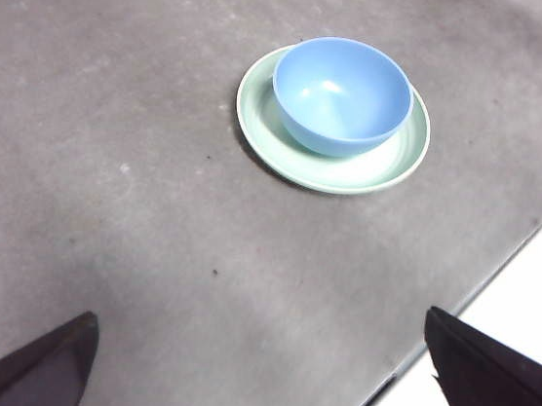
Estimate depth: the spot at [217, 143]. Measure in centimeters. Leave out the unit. 44.5
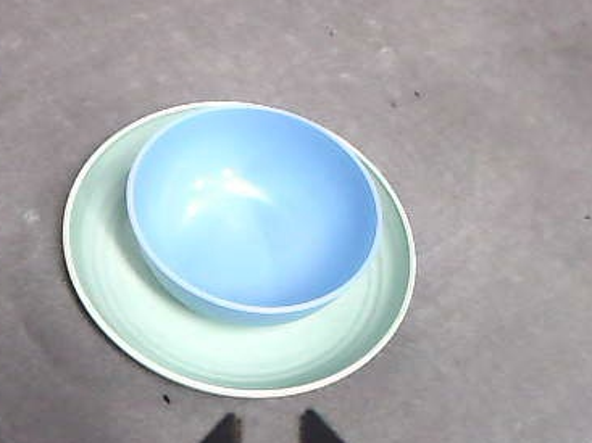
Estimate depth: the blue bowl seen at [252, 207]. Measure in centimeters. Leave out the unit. 44.8
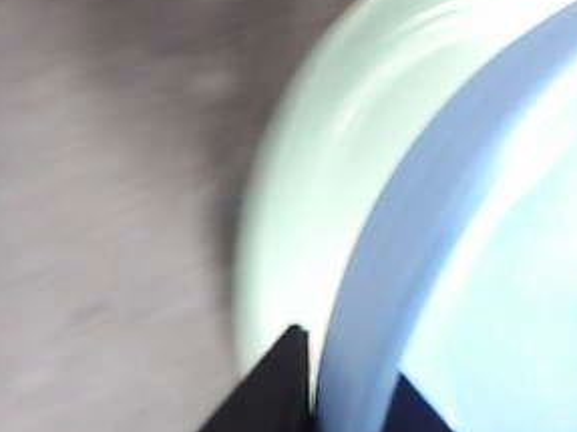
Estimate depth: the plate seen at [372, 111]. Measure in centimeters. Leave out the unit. 26.7
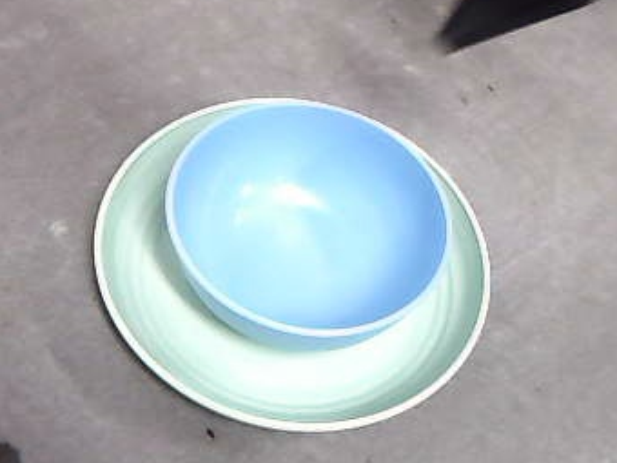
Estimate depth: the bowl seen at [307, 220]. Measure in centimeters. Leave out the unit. 44.8
